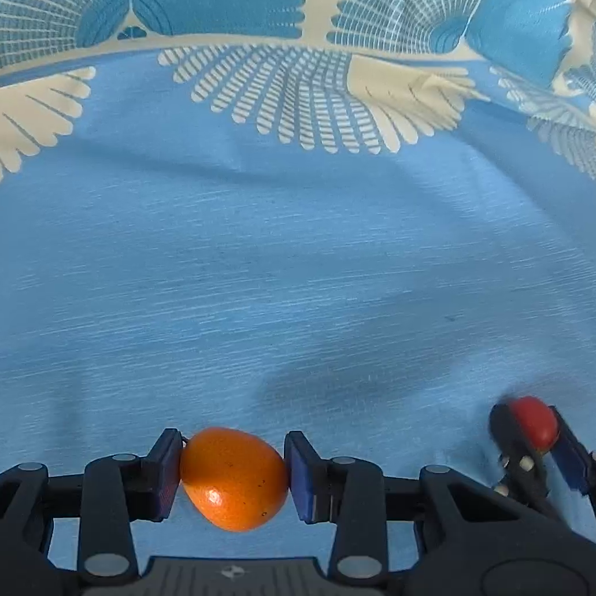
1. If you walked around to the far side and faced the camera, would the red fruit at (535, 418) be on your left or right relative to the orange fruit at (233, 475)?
left
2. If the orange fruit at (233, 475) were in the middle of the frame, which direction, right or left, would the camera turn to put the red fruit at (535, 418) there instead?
right
